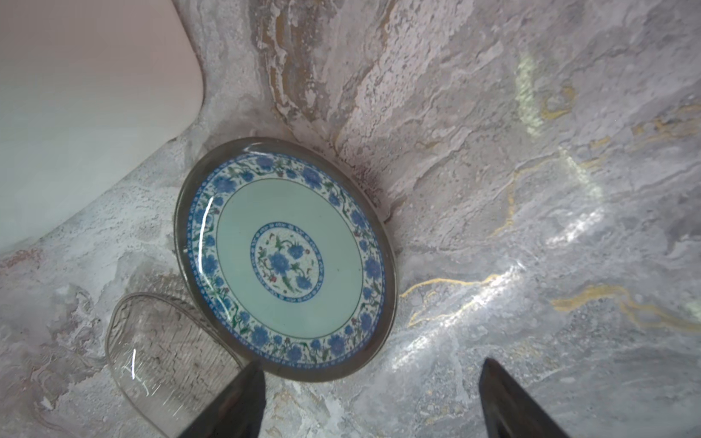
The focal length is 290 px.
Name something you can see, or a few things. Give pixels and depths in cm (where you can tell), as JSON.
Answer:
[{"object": "plastic bin", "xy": [71, 96], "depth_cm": 21.4}, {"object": "teal patterned plate", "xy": [286, 260], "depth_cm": 19.2}, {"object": "grey glass plate", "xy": [167, 343]}]

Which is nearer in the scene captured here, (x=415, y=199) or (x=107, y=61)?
(x=415, y=199)

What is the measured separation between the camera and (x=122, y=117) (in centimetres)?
20.0

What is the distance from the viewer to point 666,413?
14.3 centimetres

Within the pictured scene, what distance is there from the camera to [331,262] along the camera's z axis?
0.18 meters

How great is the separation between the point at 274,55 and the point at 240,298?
15.3 centimetres

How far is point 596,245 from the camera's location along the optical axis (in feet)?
0.43

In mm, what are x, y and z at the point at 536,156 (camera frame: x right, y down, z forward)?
(88, -27, 129)

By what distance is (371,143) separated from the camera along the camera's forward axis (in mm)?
153

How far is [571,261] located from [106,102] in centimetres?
29.8

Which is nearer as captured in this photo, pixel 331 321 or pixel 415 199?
pixel 415 199

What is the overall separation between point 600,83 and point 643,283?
91 mm

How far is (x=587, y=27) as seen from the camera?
0.11 metres

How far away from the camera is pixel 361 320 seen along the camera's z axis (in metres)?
0.18

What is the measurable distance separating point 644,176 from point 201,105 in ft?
0.77

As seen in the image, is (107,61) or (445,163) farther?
(107,61)

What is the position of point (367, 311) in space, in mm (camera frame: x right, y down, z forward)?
(11, 53, 177)

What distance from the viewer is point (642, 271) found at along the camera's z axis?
128mm
